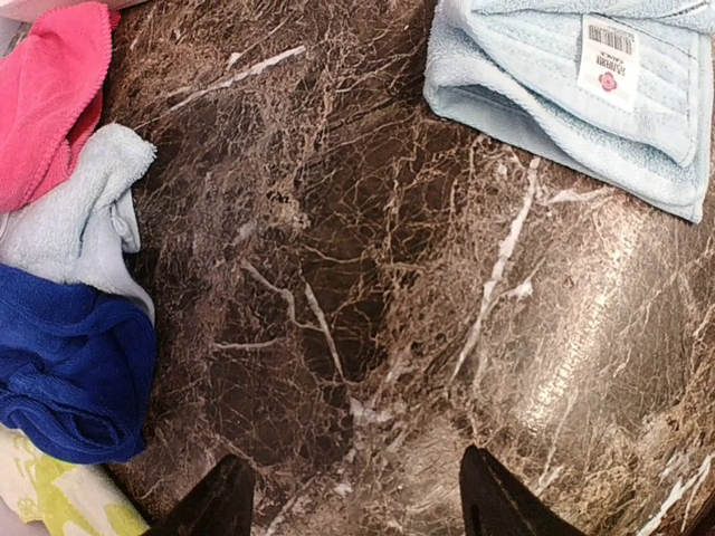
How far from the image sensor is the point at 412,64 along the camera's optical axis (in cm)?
16.2

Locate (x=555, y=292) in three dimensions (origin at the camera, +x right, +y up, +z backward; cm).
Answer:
(8.9, -1.0, -14.7)

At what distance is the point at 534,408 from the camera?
14.7 cm

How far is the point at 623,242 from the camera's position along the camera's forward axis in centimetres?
14.0

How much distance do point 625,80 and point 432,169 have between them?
10.2cm

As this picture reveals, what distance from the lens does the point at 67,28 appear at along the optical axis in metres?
0.157

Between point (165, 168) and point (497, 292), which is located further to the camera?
point (165, 168)

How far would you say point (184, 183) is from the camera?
0.187 metres

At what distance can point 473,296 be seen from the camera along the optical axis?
0.508 feet

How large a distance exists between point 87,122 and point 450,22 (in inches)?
7.76

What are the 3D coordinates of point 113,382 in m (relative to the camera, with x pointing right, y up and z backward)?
(-0.120, -0.058, -0.165)

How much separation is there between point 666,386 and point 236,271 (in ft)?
0.711

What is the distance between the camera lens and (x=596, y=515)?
136mm

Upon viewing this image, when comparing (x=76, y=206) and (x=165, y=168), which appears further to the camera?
(x=165, y=168)

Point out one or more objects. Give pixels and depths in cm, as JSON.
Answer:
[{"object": "yellow-green cloth", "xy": [63, 498], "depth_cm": 18.7}, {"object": "pale towel", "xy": [78, 218], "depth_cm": 15.7}]

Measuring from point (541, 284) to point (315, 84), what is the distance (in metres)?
0.140

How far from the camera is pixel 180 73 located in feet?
0.628
